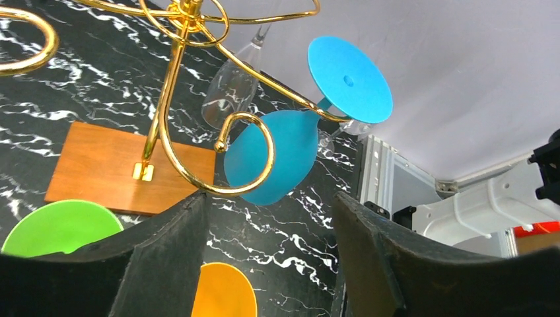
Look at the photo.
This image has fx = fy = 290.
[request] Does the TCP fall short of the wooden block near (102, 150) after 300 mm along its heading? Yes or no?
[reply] no
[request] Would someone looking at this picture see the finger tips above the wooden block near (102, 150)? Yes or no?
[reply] No.
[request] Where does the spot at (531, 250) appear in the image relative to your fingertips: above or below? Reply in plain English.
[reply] In the image, the spot at (531, 250) is below the fingertips.
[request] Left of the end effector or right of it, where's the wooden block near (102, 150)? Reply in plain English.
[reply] The wooden block near (102, 150) lies to the gripper's left.
